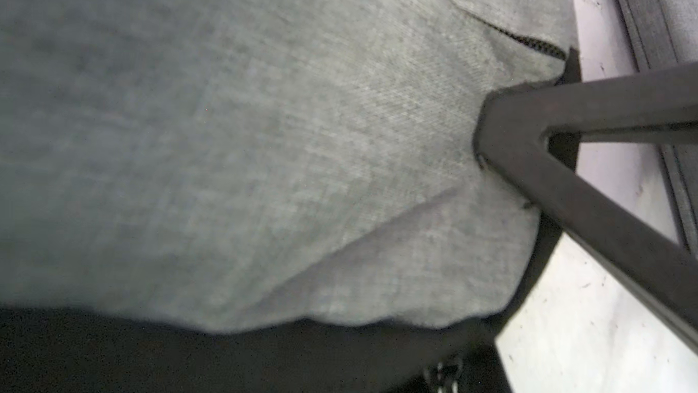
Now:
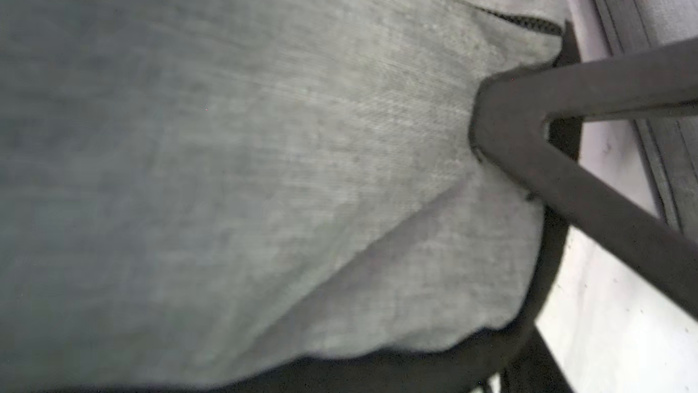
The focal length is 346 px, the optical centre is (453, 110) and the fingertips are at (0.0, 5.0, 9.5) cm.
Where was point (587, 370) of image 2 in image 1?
out of view
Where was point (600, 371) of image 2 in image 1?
out of view
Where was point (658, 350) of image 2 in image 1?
out of view
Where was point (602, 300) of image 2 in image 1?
[632, 343]
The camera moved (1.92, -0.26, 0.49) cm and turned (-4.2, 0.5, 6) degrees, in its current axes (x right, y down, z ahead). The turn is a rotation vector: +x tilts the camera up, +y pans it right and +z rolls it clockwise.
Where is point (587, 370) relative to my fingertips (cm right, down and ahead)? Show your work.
In image 1: out of view, so can't triangulate
Depth by eye ≈ 12.9 cm
Right of the camera ≈ 5.0 cm
Down from the camera ≈ 9.1 cm
From the fingertips = (right, down, depth) − fingertips = (5.0, 9.1, 12.9) − (0.0, 5.0, 9.5) = (5.0, 4.1, 3.4) cm
Is that point where the fingertips would close? no
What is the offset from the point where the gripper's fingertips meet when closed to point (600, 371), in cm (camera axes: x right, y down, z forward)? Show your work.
In image 1: out of view, so can't triangulate
Depth by eye ≈ 13.1 cm
Right of the camera ≈ 5.6 cm
Down from the camera ≈ 9.3 cm
From the fingertips = (right, down, depth) − fingertips = (5.6, 9.3, 13.1) − (0.0, 5.0, 9.5) = (5.6, 4.3, 3.6) cm
Is that point where the fingertips would close? no
